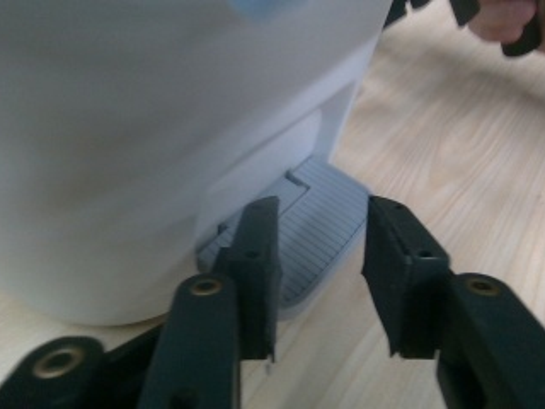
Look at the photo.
(1) What's the difference between how far point (494, 162) is and how far the grey ribbed pedal at (322, 230) is from the camera (cm)?
Solution: 9.7 centimeters
(2) Compare point (166, 179) with point (84, 317): which one is closer to the camera?
Solution: Point (166, 179)
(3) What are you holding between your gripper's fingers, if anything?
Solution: I don't appear to be holding anything; the ribbed pedal is just beyond my open fingers.
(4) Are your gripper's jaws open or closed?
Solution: Open
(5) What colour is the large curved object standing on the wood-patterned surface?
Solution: The large curved object is white.
(6) What's the distance from my viewpoint to point (397, 138) (cm)?
Solution: 22.4 centimeters
